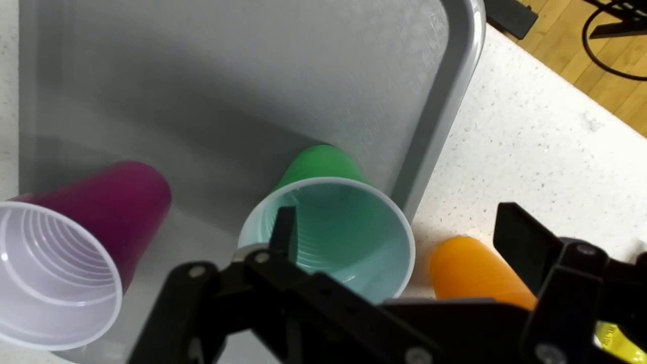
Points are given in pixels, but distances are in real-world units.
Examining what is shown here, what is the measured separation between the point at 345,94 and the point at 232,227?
0.145 metres

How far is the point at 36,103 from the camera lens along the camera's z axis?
10.87 inches

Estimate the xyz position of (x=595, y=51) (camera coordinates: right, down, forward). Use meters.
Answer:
(0.737, -0.357, 1.014)

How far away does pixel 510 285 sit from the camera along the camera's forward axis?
0.249 meters

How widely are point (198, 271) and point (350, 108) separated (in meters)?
0.200

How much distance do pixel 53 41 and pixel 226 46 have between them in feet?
0.396

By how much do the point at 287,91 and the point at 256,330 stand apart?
0.196 meters

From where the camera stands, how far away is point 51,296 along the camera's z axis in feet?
0.756

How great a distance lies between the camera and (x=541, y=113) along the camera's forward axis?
0.939ft

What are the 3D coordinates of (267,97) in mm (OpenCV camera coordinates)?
(-44, -63, 277)

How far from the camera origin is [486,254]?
29.5 cm

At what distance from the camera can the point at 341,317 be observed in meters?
0.083

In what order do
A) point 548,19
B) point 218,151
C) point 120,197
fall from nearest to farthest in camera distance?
point 120,197 → point 218,151 → point 548,19

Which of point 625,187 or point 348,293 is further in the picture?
point 625,187

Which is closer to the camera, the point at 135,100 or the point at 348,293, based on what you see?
the point at 348,293

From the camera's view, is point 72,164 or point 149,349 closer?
point 149,349

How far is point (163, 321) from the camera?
0.291 feet

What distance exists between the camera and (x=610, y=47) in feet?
3.309

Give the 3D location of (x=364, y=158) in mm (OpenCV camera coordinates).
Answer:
(30, -19, 295)

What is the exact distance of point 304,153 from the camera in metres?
0.278

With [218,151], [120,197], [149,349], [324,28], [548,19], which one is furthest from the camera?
[548,19]

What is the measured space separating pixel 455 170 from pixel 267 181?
15.3 cm

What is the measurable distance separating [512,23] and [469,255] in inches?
34.56
